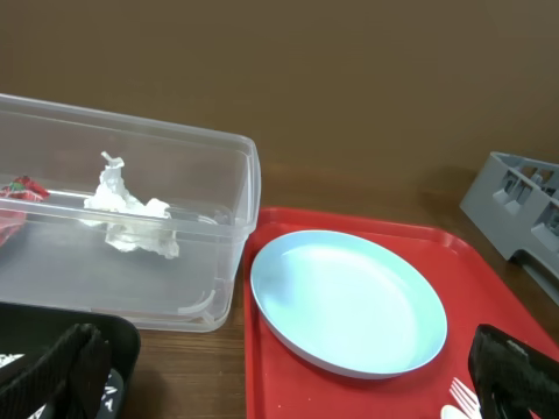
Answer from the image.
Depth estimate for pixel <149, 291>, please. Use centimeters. 33.0 cm.
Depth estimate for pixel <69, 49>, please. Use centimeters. 50.9 cm.
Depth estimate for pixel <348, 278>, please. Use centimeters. 39.6 cm.
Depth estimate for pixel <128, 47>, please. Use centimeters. 51.3 cm.
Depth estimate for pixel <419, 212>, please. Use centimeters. 58.0 cm.
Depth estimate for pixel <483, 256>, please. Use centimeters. 50.1 cm.
